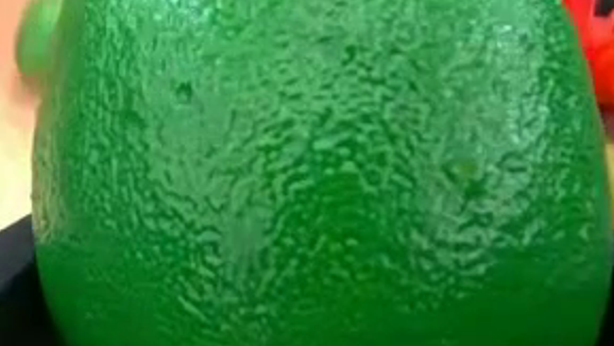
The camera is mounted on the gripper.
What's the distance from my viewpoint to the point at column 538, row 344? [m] 0.072 m
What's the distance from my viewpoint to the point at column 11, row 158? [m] 0.382 m
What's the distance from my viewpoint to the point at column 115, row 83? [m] 0.067 m
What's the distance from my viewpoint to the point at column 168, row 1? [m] 0.066 m
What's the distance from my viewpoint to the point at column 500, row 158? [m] 0.068 m
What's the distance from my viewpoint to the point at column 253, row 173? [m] 0.064 m
